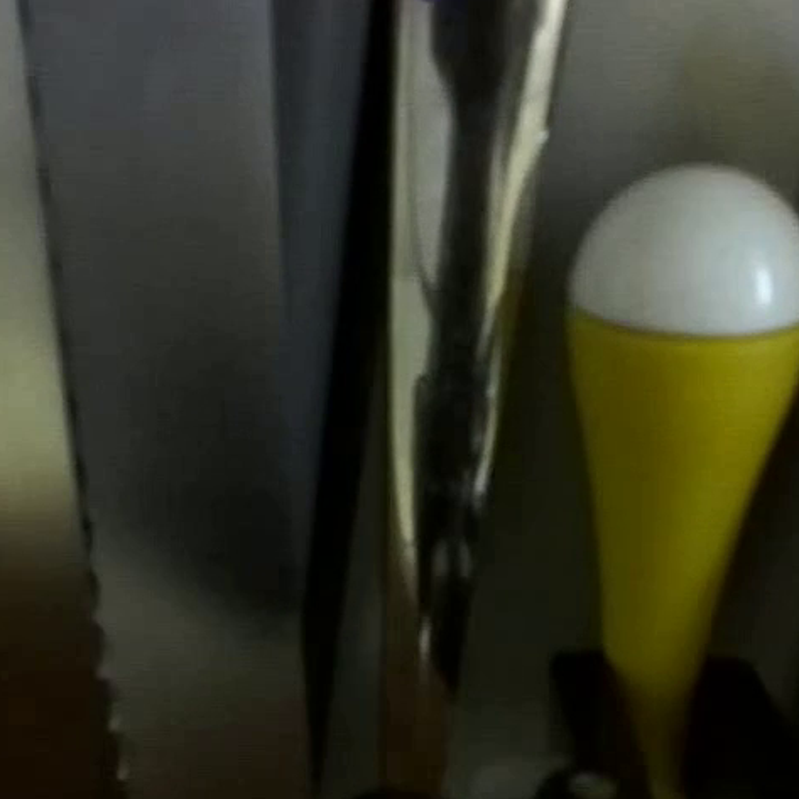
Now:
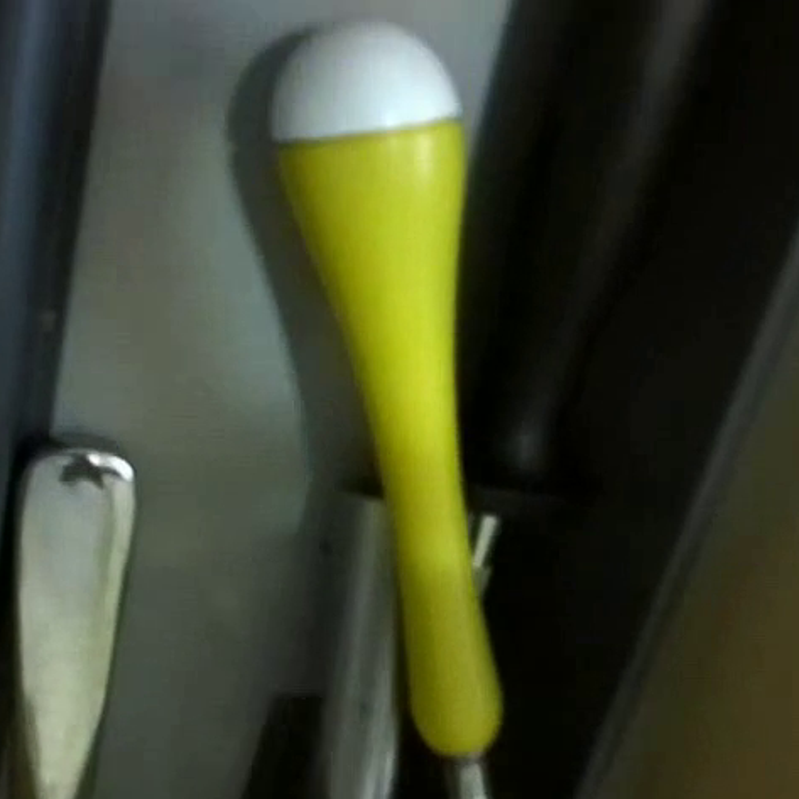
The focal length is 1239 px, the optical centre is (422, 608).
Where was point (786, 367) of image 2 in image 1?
out of view
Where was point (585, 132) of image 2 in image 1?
out of view
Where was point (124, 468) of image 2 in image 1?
out of view
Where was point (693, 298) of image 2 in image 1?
out of view
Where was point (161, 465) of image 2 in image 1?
out of view
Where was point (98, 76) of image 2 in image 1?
out of view
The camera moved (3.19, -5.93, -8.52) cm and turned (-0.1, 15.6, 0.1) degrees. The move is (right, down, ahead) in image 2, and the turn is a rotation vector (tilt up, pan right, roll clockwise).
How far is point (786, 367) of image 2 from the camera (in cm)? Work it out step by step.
Match in image 1: out of view, so can't triangulate
Depth by eye ≈ 21.3 cm
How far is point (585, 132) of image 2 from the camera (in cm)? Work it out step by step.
Match in image 1: out of view, so can't triangulate
Depth by eye ≈ 19.1 cm
